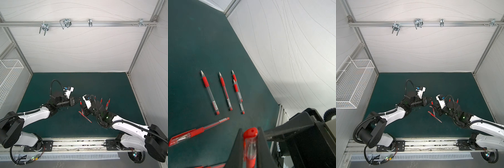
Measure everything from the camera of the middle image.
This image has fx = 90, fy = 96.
Prompt: how much further does the gripper need to advance to be level with the capped pen at pixel [196, 131]
Use metres. Reply in plain English.
Response: Looks like 0.078 metres.

Prompt: In this wrist-cam shot, is the capped pen at pixel [196, 131] on the left or the right side of the fingers? Reply in plain English.
Response: Left, no doubt.

